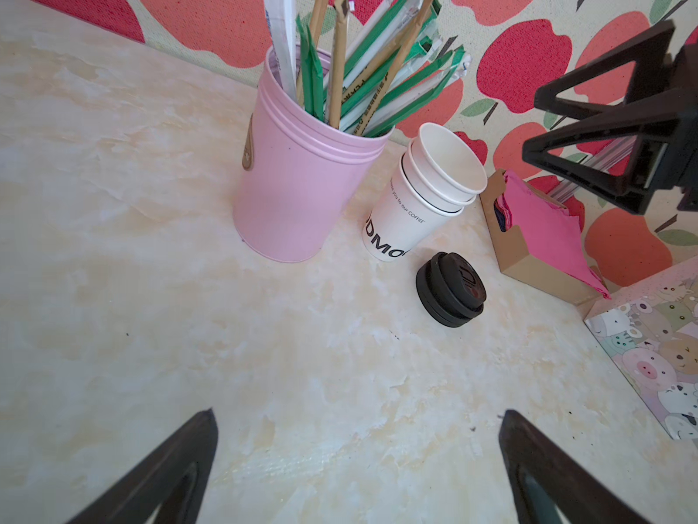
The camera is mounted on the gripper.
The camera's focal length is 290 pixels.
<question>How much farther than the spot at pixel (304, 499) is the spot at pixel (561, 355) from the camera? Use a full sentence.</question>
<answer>The difference in camera distance, the spot at pixel (561, 355) minus the spot at pixel (304, 499), is 23.2 cm.</answer>
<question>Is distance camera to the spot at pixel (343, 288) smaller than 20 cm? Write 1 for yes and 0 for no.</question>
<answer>0</answer>
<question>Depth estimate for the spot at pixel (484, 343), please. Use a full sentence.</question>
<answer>Measured from the camera, the spot at pixel (484, 343) is 38.9 cm away.</answer>
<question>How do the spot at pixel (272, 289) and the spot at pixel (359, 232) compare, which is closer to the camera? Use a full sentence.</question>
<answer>Comparing the spot at pixel (272, 289) and the spot at pixel (359, 232), the smaller distance from the camera belongs to the spot at pixel (272, 289).</answer>
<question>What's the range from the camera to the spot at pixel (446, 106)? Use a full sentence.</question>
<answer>The depth of the spot at pixel (446, 106) is 55.7 cm.</answer>
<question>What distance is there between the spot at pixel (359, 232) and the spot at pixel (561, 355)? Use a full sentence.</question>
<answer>A straight line from the spot at pixel (359, 232) to the spot at pixel (561, 355) would be 37.0 cm long.</answer>
